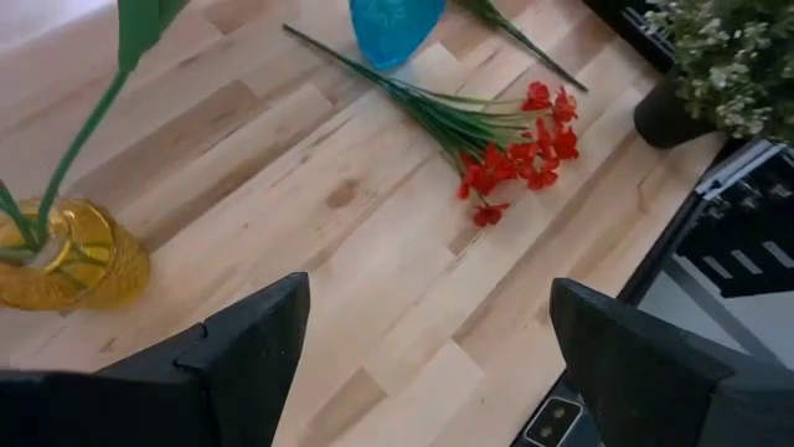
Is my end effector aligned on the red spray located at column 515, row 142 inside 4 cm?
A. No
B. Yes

A

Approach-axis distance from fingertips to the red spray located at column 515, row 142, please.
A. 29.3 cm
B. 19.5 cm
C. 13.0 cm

A

